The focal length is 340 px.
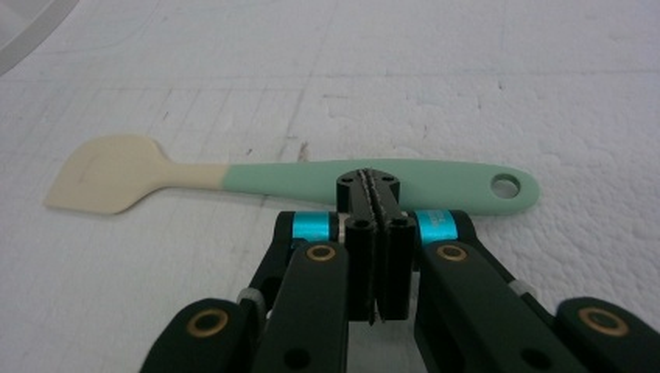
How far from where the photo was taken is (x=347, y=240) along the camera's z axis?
0.242 ft

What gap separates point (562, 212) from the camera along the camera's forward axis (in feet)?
0.310

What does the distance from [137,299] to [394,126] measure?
115 millimetres

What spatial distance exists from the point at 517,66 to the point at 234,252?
0.121 m

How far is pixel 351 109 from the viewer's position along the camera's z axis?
5.25 inches

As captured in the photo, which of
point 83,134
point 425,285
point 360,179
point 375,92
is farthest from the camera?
point 83,134

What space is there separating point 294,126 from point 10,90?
233mm

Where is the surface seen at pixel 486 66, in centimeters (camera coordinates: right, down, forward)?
(5.7, -4.4, 12.3)

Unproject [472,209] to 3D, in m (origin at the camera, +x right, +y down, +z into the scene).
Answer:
(0.038, 0.006, 0.090)

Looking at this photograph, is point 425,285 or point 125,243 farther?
point 125,243

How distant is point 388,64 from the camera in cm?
13.7

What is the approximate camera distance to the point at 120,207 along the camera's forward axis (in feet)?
0.488

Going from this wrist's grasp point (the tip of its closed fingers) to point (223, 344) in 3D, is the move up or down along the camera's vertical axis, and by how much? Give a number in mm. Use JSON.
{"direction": "down", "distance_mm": 17}

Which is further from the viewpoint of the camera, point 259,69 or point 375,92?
point 259,69

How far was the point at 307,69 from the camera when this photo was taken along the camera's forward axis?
151 mm

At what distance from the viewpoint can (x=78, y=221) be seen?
0.155 m

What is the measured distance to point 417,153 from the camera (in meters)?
0.116

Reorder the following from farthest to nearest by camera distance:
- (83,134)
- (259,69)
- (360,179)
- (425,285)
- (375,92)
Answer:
(83,134) > (259,69) > (375,92) > (360,179) > (425,285)

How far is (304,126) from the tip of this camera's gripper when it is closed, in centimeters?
4.4

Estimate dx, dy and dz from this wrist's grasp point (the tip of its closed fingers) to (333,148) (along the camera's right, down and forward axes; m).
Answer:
(-0.008, -0.021, 0.015)

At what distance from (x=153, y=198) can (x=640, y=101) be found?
0.178 meters

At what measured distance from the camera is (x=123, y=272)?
0.133m

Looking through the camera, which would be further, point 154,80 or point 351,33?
point 154,80

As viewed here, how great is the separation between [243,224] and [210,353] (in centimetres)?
7.9

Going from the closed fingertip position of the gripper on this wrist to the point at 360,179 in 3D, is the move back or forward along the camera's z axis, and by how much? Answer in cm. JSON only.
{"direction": "back", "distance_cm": 1.8}

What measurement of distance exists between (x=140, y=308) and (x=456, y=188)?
11.8 cm

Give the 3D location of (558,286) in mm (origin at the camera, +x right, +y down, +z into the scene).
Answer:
(59, 26, 87)
